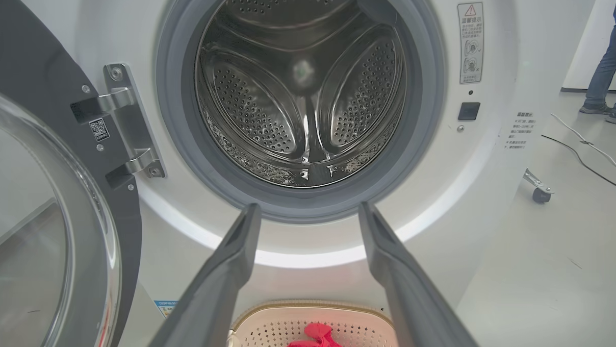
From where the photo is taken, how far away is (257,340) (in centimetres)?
45.9

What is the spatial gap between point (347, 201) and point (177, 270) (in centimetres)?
30.7

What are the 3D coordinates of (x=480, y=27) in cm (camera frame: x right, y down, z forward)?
(17.9, -15.1, 25.8)

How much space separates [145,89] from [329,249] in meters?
0.328

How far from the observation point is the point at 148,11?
242 mm

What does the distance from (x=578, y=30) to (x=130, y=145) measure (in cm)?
51.6

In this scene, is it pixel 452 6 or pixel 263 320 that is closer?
pixel 452 6

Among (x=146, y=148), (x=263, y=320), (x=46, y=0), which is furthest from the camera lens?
(x=263, y=320)

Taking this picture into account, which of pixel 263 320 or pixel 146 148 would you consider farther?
pixel 263 320

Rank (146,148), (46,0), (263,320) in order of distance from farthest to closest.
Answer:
(263,320)
(146,148)
(46,0)

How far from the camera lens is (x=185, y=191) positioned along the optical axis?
1.147 ft

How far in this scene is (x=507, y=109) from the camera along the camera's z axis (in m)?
0.282

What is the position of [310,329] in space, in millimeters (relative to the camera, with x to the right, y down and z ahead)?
(5, 281, 436)

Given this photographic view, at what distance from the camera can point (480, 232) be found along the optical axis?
379mm

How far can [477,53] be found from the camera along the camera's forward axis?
0.884 ft

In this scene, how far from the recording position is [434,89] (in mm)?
283

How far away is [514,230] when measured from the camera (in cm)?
87.5

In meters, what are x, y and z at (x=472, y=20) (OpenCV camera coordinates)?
(0.169, -0.157, 0.254)

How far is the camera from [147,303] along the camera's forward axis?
1.519 ft

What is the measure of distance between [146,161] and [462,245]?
0.477m

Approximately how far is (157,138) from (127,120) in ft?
0.122

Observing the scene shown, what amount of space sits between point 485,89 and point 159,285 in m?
0.575

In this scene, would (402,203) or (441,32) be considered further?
(402,203)
